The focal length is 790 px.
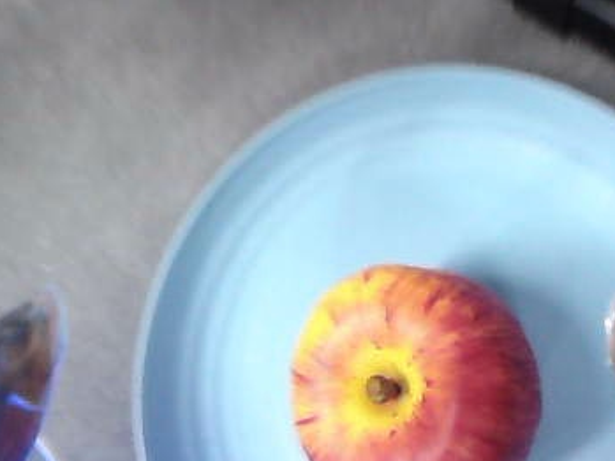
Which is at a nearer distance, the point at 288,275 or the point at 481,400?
the point at 481,400

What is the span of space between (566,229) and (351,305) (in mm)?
93

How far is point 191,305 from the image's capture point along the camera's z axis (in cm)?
29.1

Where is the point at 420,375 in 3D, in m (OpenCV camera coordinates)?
(0.029, 0.037, 0.203)

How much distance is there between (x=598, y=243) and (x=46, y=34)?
26.0 centimetres

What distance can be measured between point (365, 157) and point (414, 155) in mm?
18

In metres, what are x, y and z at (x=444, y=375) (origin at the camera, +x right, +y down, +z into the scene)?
(0.034, 0.036, 0.200)

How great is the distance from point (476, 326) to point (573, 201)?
85mm

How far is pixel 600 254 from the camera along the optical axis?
260mm

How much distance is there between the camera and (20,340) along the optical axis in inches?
3.75

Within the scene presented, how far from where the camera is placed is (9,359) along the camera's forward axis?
3.68 inches

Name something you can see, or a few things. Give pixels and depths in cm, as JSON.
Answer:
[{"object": "apple", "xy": [416, 389], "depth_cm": 20.4}]

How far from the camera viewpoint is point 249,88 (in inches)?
12.83

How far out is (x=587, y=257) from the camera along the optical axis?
26.1cm

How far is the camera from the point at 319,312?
22.1 cm

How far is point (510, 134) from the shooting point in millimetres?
275

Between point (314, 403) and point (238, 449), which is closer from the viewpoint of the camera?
point (314, 403)
